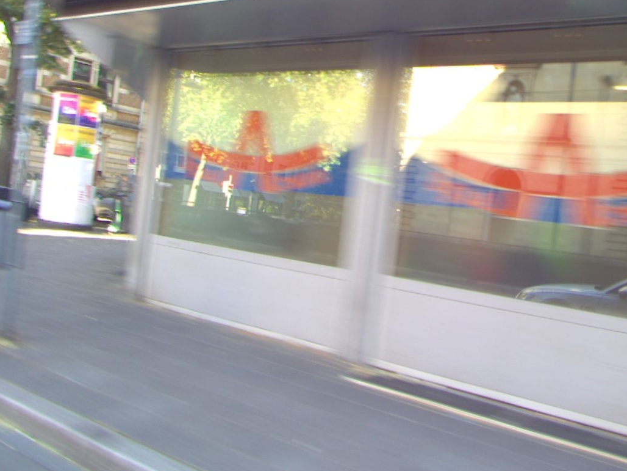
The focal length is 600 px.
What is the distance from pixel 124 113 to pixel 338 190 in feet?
104

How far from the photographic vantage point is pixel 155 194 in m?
7.59

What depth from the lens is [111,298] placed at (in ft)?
26.1

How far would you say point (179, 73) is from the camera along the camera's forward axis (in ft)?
25.2

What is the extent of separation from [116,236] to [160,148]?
38.7 ft

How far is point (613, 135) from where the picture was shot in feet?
13.8

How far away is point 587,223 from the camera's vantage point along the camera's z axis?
14.2 feet

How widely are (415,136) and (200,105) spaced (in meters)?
2.89

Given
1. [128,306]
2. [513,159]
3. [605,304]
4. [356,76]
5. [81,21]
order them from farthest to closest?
[128,306]
[81,21]
[356,76]
[513,159]
[605,304]

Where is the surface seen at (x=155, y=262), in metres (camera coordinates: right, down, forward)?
(-1.83, 0.30, 7.53)

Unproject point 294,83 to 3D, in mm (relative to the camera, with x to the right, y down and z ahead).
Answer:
(-174, -1483, 6245)

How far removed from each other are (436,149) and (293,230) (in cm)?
558

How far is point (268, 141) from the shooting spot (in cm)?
649

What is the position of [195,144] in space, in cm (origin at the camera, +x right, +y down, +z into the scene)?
(-132, -100, 719)

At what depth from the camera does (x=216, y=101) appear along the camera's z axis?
7.03m

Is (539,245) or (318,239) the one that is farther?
(318,239)

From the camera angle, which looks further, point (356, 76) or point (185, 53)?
point (185, 53)

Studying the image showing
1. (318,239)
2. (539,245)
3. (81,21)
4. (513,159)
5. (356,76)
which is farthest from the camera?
(318,239)

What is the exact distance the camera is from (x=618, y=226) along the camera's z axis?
4150mm

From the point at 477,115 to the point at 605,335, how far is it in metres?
2.01

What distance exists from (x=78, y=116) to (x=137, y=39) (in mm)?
12280

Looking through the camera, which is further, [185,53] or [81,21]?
[185,53]

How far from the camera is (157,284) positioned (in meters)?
7.43
